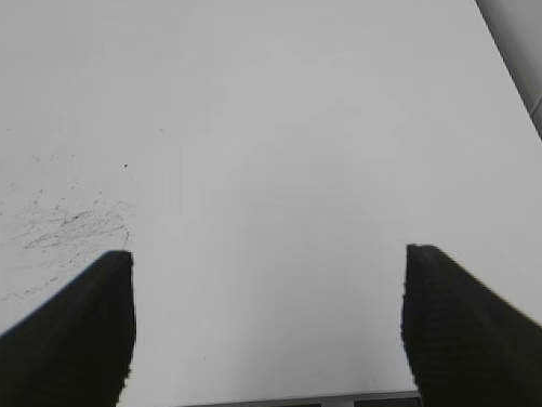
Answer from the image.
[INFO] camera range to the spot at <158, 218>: 0.403 m
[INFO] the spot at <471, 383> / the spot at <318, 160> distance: 0.349 m
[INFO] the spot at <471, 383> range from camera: 0.088 m
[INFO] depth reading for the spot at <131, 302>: 0.118 m
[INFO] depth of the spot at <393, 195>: 0.412 m
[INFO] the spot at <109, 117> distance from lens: 0.458 m
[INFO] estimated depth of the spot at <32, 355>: 0.079 m
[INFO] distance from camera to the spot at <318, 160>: 0.431 m
